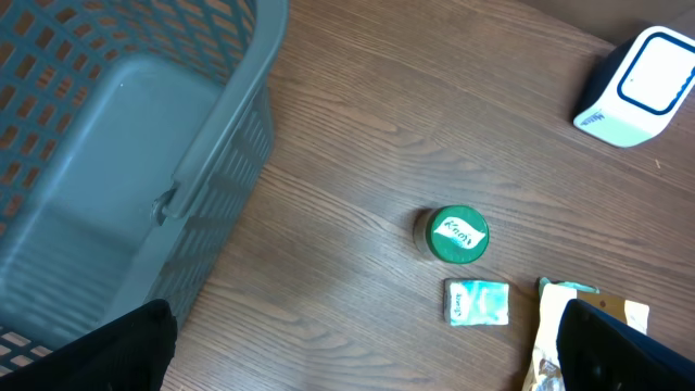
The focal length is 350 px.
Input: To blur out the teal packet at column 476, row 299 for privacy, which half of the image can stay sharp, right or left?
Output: left
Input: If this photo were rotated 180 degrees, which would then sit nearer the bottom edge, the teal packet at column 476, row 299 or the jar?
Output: the jar
